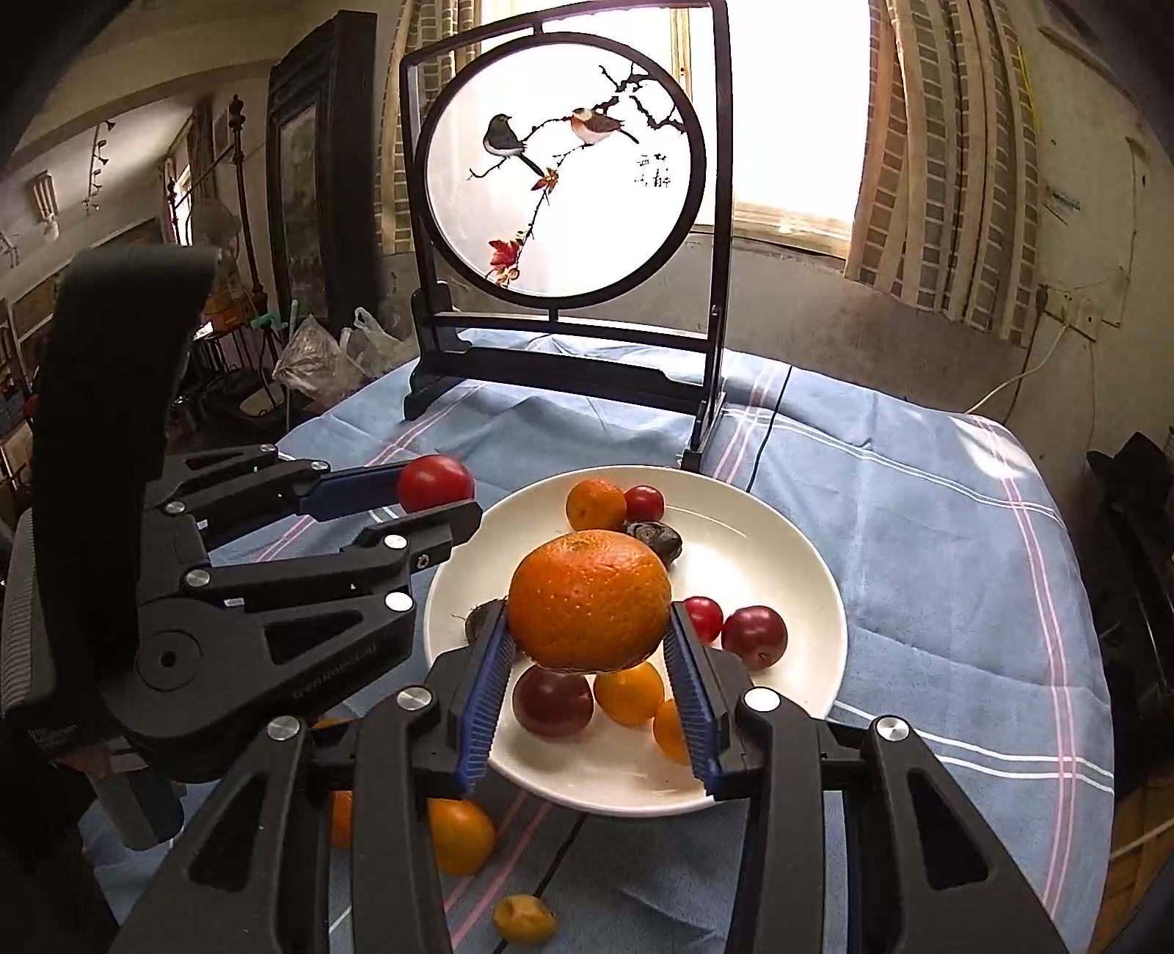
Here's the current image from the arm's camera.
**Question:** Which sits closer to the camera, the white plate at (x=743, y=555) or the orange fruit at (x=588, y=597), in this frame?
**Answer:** The orange fruit.

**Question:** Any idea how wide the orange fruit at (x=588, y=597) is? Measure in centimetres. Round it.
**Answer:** 4 centimetres.

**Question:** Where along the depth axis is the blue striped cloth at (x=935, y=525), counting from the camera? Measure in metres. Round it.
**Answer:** 0.33 metres.

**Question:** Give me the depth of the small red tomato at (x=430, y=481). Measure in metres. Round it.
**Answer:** 0.16 metres.

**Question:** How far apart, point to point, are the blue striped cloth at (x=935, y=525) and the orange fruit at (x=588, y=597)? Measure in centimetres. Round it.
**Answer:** 40 centimetres.

